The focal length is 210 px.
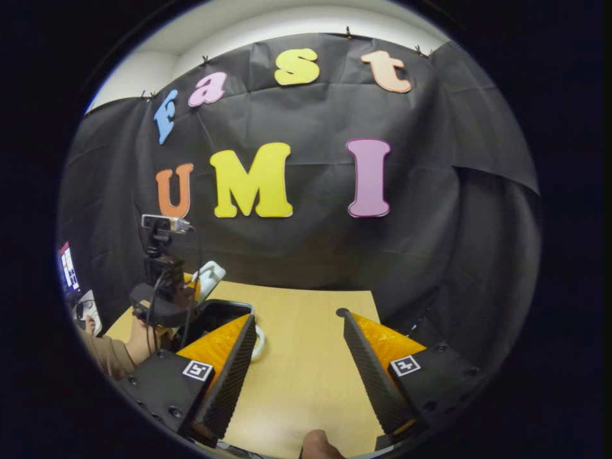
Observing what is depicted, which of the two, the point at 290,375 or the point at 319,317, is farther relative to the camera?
the point at 319,317

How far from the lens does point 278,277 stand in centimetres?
90.8

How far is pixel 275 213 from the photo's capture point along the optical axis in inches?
32.37

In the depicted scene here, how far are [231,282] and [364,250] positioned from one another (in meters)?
0.655

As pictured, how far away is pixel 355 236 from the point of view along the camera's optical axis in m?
0.804

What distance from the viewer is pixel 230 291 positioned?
0.902 metres

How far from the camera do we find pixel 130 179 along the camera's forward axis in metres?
0.956

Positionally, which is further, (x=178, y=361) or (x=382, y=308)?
(x=382, y=308)

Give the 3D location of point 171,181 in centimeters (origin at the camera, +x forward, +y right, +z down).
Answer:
(88.5, -67.5, -29.9)

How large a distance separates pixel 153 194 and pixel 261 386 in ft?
3.828

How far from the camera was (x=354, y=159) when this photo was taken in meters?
0.715

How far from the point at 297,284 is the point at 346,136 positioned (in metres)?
0.723

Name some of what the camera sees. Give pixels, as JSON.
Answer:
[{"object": "dark suitcase", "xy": [221, 313]}]

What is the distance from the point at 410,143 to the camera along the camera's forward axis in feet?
2.198

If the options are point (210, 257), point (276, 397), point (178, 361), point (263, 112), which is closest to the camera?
point (178, 361)

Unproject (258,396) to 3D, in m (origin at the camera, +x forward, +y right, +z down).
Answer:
(0.381, -0.122, 0.509)

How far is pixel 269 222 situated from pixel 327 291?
16.77 inches

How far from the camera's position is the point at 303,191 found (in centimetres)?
78.2
